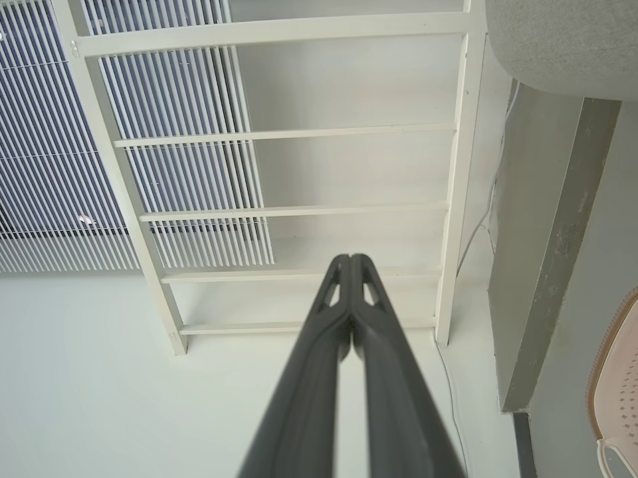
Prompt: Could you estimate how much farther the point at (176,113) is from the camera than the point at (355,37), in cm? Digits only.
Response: 15.1

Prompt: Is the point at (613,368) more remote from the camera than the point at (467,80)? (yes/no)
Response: no

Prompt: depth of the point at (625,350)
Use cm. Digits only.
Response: 40.9

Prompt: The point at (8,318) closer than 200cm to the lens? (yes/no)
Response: yes

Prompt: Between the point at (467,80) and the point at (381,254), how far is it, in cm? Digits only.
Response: 59.4

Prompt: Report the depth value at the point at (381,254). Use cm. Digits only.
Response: 109.1

